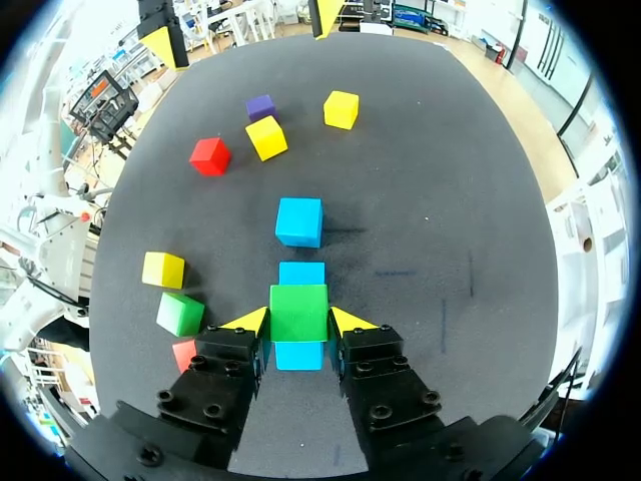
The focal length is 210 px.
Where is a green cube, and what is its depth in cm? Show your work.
Position in the image: (298, 308)
Edges: (270, 313), (327, 313)
Size in the image = 327 − 270 = 57 px
Real size ≈ 2.9 cm
Depth = focal length × real size / size in the image = 210 × 2.9 / 57 = 10.7 cm
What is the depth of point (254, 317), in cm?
9.1
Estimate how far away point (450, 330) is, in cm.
13.3
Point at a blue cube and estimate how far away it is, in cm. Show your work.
Position in the image: (298, 220)
Edges: (277, 221), (322, 223)
Size in the image = √((322 − 277)² + (223 − 221)²) = 45 px
Real size ≈ 3.3 cm
Depth = focal length × real size / size in the image = 210 × 3.3 / 45 = 15.4 cm
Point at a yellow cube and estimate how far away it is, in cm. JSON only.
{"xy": [265, 134], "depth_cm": 18.5}
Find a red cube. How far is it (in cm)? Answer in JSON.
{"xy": [210, 155], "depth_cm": 18.7}
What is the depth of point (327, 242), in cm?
17.4
